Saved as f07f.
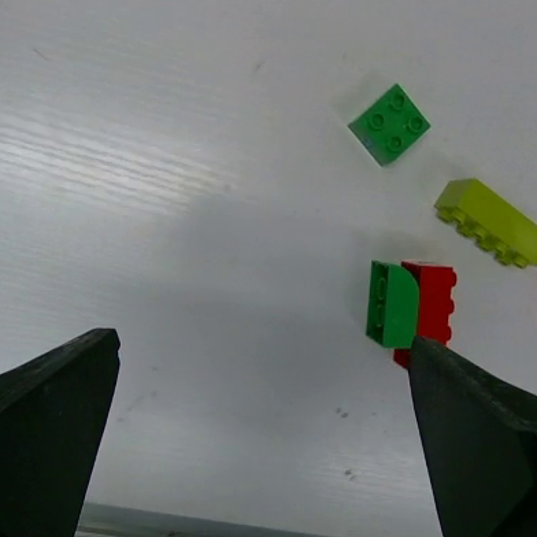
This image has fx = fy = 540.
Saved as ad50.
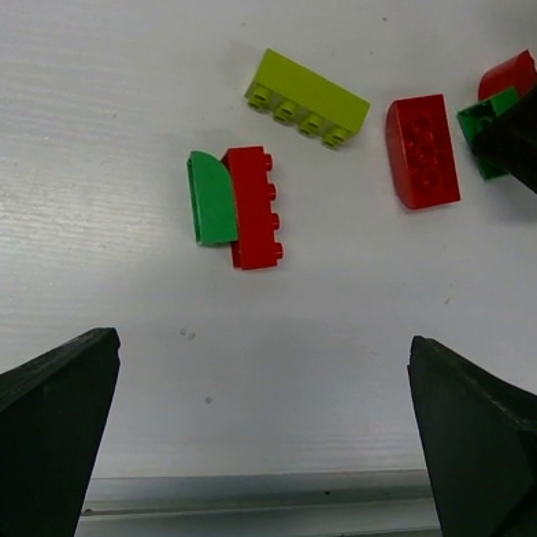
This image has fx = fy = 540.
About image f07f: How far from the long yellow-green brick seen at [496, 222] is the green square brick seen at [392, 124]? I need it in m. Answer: approx. 0.081 m
